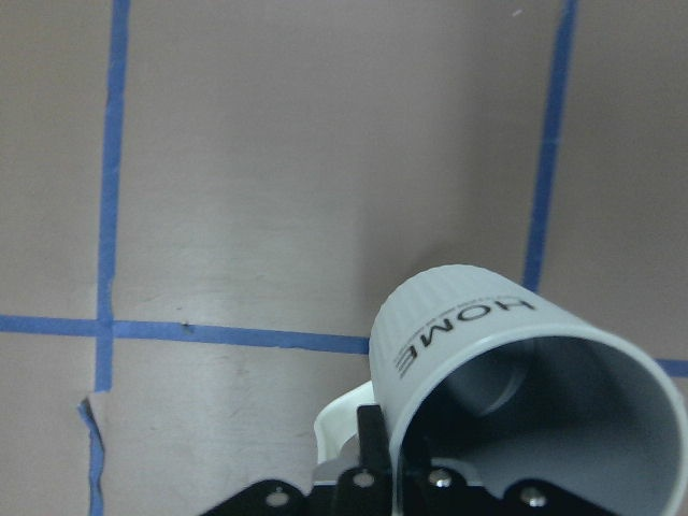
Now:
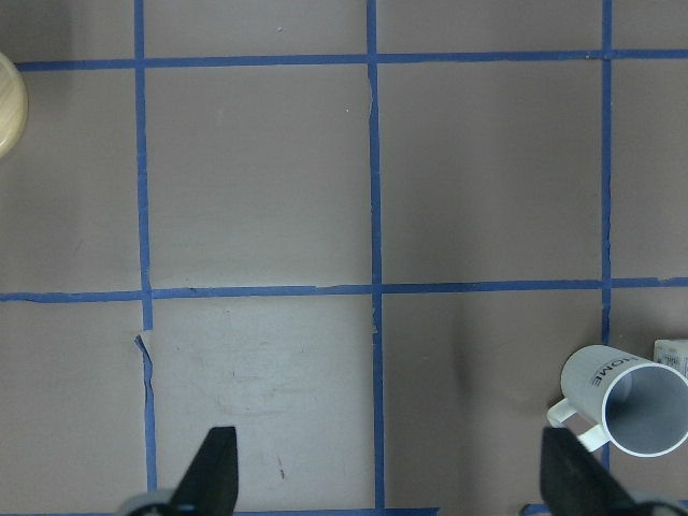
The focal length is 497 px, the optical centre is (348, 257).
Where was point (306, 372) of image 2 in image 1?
hidden
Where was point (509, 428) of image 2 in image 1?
out of view
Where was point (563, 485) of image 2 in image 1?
on the gripper
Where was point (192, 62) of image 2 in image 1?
out of view
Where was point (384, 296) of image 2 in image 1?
hidden
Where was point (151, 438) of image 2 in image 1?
out of view
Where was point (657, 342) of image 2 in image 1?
out of view
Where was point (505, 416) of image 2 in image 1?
out of view
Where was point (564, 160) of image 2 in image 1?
out of view
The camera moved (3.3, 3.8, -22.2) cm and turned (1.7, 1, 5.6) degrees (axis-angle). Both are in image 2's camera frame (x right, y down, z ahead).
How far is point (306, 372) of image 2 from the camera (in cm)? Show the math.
In image 1: hidden, so can't triangulate
Estimated depth ≈ 52.4 cm
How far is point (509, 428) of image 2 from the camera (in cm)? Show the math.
In image 1: out of view, so can't triangulate
Estimated depth ≈ 52.8 cm
